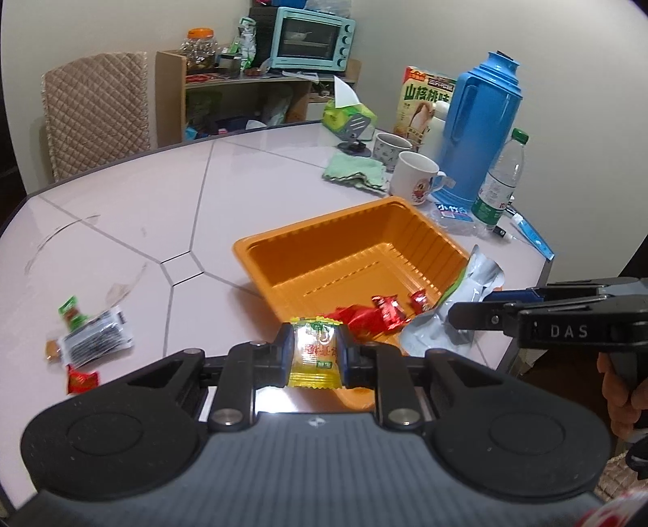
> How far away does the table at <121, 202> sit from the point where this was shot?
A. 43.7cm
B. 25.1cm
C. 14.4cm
A
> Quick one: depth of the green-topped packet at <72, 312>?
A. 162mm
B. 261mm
B
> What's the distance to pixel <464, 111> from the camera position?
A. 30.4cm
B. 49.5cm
B
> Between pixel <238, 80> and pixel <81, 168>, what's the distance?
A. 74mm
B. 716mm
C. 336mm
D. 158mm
B
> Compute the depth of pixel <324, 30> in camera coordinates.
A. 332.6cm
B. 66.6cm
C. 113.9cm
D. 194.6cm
C
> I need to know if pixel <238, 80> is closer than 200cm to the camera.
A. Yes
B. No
A
